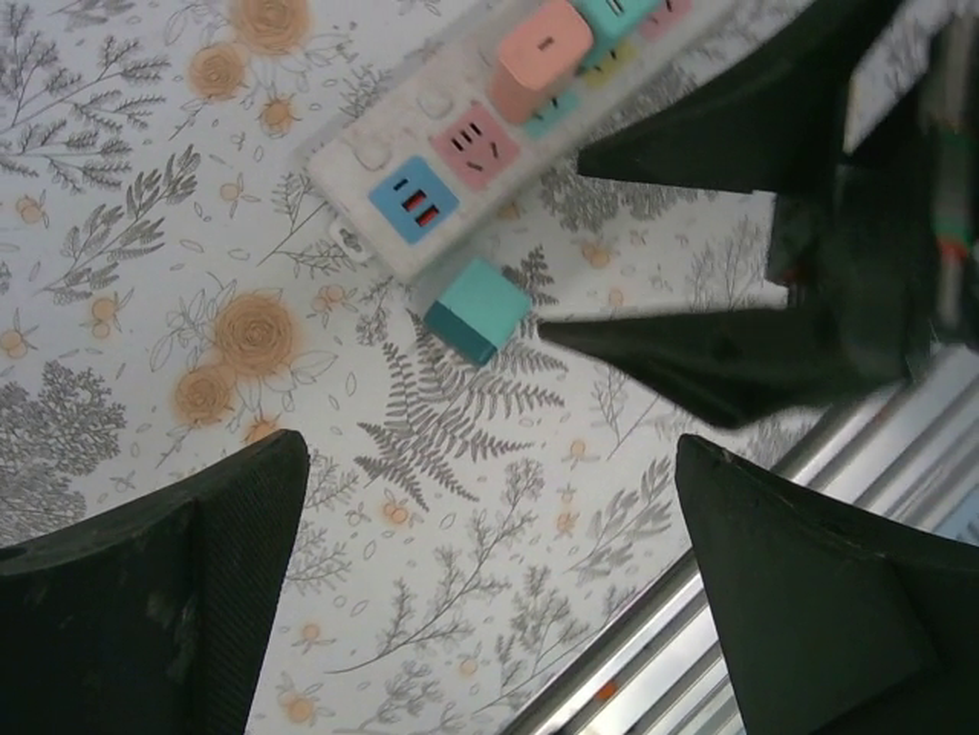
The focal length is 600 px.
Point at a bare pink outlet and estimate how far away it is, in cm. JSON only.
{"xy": [478, 149], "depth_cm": 30.6}
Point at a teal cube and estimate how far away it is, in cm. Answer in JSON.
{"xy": [474, 317], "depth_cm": 30.9}
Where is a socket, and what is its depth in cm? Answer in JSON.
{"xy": [395, 130], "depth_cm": 30.1}
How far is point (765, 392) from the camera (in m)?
0.19
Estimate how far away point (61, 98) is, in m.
0.31
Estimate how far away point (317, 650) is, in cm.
32.5
